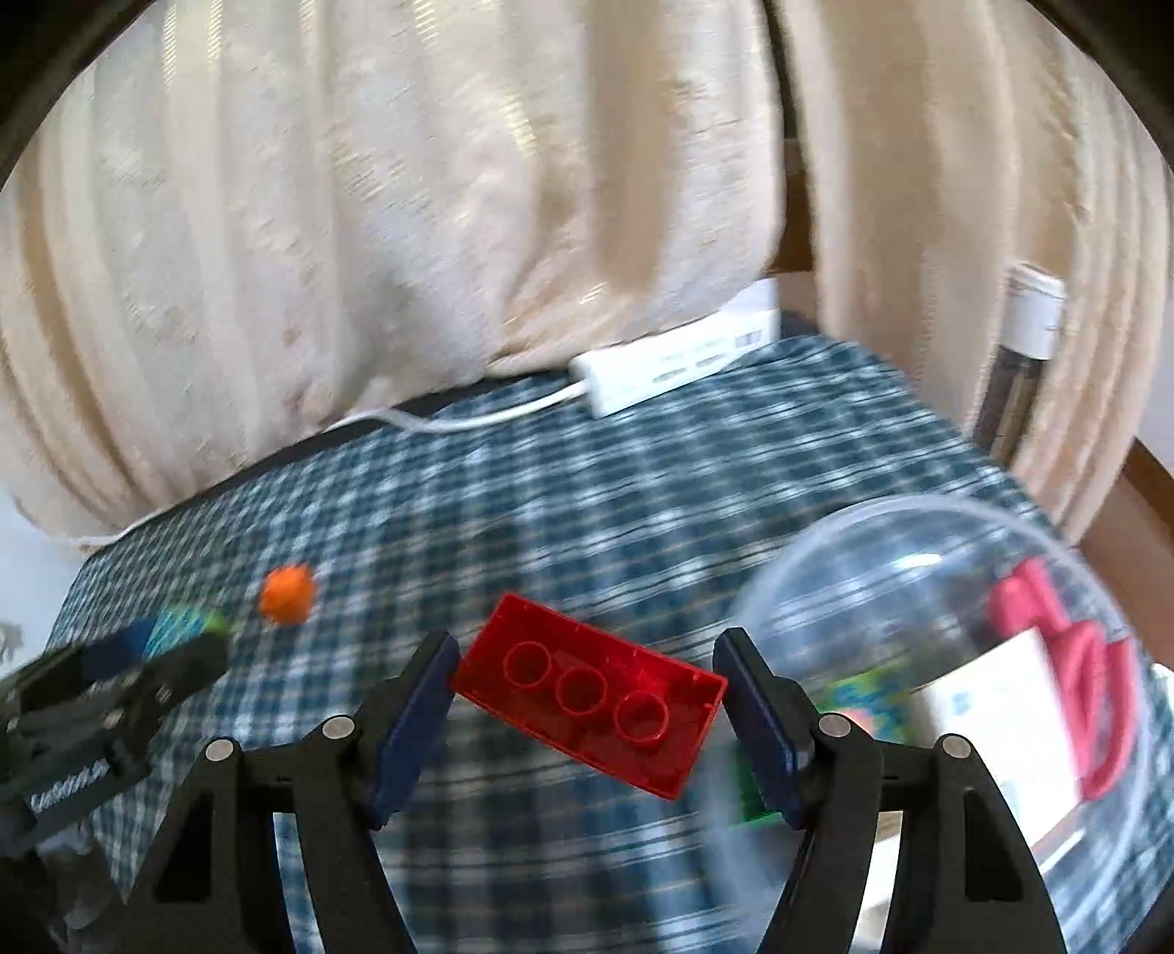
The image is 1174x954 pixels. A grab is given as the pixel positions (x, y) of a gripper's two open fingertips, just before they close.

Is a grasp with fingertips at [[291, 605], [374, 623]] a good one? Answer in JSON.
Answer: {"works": false, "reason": "finger_hits_object"}

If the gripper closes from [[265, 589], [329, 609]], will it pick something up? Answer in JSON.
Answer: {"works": true}

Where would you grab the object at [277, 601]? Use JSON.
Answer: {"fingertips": [[260, 650], [326, 553]]}

